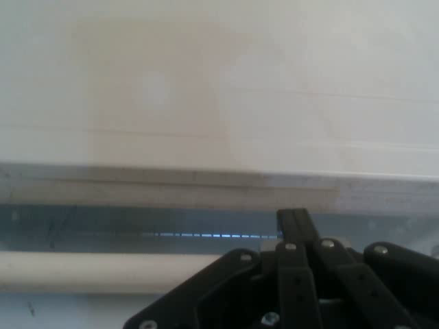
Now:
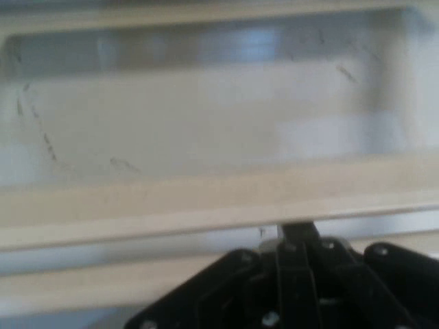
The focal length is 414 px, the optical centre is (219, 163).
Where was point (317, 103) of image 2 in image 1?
out of view
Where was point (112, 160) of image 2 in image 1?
out of view
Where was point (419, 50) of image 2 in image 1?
out of view
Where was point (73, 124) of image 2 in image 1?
out of view
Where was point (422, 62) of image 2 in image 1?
out of view
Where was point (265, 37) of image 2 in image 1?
hidden
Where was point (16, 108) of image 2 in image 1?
out of view
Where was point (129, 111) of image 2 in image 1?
out of view
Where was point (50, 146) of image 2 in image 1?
out of view
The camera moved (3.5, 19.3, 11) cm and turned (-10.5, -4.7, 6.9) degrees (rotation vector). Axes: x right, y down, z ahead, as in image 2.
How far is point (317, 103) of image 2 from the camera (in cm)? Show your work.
In image 1: out of view, so can't triangulate
Depth by eye ≈ 37.4 cm
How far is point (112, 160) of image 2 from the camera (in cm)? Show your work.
In image 1: out of view, so can't triangulate
Depth by eye ≈ 35.3 cm
